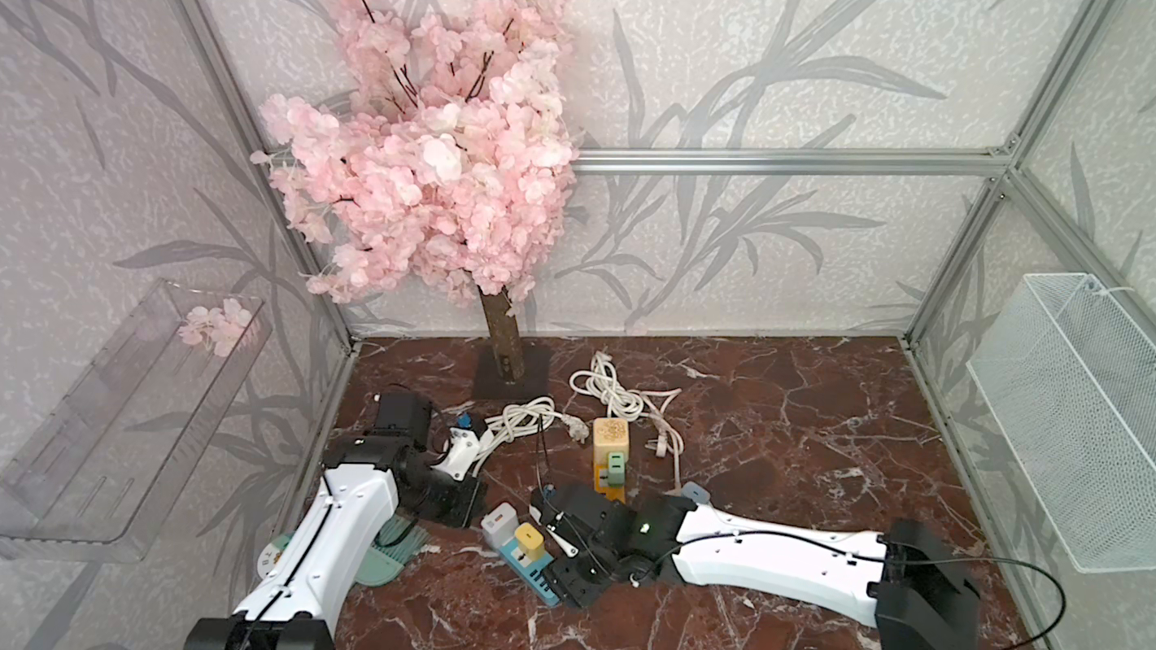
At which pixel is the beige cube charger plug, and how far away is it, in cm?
(611, 434), 97.1 cm
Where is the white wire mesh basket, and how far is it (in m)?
(1137, 481), 0.617 m
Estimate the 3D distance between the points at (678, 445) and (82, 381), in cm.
79.8
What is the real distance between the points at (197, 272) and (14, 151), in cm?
26.5
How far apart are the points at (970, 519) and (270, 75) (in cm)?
127.4
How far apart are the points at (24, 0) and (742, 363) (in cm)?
108.7
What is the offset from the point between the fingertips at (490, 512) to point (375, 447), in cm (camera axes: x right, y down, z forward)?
-7.0, -11.5, -23.8
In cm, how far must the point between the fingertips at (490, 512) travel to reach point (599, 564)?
27.4
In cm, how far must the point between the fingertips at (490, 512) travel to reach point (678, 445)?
35.0
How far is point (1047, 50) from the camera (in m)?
0.850
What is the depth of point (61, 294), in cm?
63.2
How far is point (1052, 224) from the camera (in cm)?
86.5
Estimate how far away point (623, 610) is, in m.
0.878
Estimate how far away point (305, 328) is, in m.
1.134
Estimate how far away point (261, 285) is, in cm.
99.1
